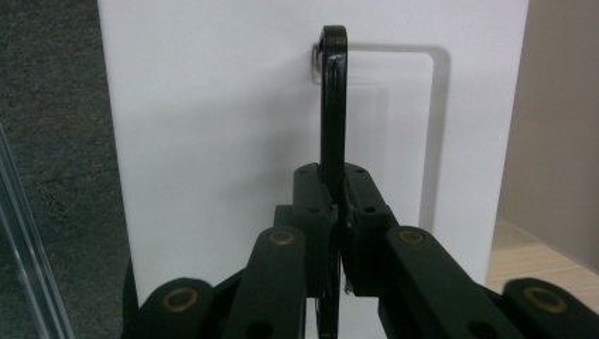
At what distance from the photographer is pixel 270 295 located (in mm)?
55

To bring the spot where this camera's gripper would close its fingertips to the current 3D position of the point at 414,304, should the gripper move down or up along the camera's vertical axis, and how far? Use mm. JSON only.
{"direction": "down", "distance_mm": 19}

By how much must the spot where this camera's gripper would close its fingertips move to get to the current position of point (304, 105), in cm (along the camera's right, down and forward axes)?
(-0.7, -4.3, 5.7)

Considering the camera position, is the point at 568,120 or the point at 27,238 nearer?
the point at 568,120

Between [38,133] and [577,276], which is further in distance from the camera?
[38,133]

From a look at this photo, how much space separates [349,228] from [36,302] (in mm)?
1212

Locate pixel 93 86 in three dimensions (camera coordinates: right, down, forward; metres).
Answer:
(-0.540, -0.218, 0.798)

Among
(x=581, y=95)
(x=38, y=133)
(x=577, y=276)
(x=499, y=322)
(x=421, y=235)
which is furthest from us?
(x=38, y=133)

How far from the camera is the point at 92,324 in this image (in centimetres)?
97.6

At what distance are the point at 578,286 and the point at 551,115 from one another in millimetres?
228

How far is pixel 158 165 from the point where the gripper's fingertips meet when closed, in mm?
104

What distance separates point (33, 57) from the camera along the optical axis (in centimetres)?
76.5

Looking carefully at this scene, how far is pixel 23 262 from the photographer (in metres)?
0.877

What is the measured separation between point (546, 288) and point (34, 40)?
1.050 metres

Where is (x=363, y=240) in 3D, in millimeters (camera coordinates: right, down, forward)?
(17, 18, 79)

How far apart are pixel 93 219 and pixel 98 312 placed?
0.323 metres

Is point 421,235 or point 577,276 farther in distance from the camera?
point 577,276

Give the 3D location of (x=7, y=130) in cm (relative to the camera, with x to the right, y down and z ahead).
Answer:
(-76.8, -10.3, 80.1)

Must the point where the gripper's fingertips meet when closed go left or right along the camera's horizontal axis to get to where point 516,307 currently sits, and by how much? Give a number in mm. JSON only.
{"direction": "right", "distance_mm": 31}

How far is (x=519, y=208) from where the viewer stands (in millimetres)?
204

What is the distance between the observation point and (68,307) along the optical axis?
951 millimetres

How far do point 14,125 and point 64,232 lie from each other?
0.319 m

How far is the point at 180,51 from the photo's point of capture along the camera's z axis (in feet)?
0.501

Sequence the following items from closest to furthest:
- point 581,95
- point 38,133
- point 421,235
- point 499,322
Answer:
1. point 499,322
2. point 421,235
3. point 581,95
4. point 38,133

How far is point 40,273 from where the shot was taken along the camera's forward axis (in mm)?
896

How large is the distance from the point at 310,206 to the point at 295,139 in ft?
0.315

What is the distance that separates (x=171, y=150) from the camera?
16.8cm
